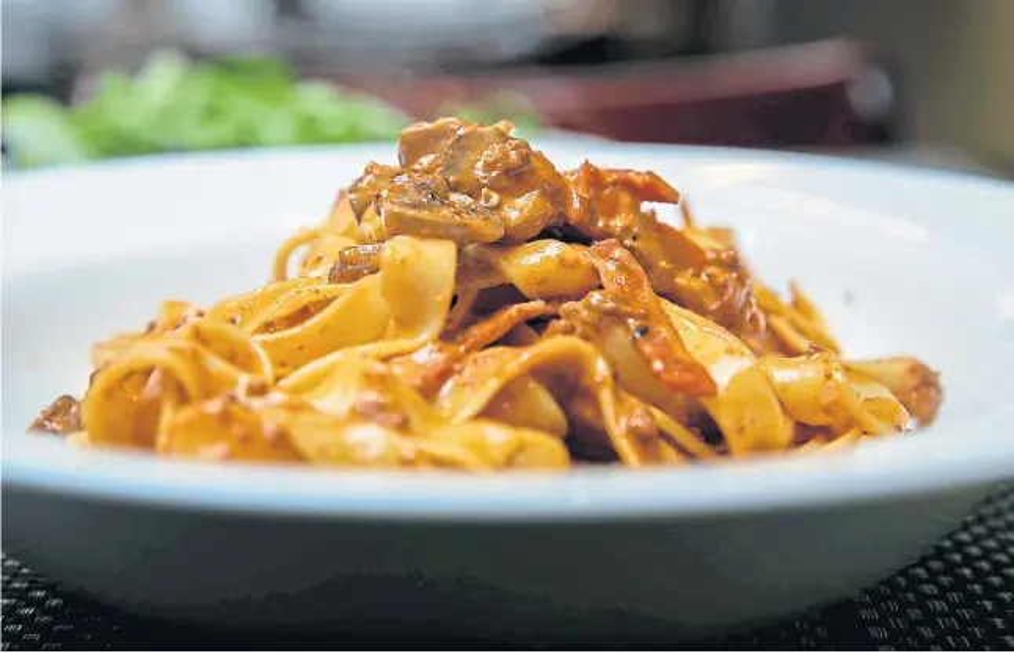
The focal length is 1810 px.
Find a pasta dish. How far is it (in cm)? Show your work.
Position in the image: (492, 331)
Endpoints: (96, 344), (937, 375)
Size in the image = √((937 - 96)² + (375 - 344)²) = 842 px
Real size ≈ 16.5 cm
Depth = focal length · real size / size in the image = 1810 · 16.5 / 842 = 35.5 cm
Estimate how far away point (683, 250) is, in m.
0.382
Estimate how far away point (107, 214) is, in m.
0.455
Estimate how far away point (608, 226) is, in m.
0.372
